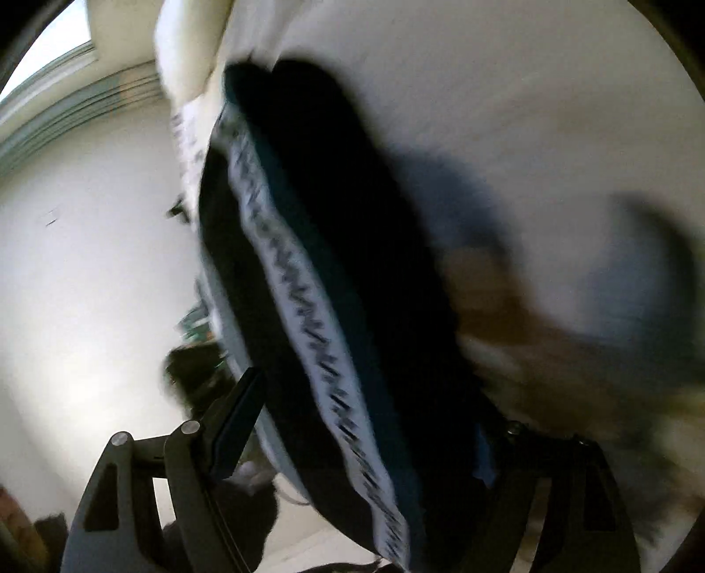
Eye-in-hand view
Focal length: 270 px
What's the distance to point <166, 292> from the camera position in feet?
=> around 5.5 ft
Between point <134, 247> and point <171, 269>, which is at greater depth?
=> point <171, 269>
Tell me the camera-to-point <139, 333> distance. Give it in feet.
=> around 5.0 ft
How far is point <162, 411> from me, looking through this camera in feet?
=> around 5.2 ft
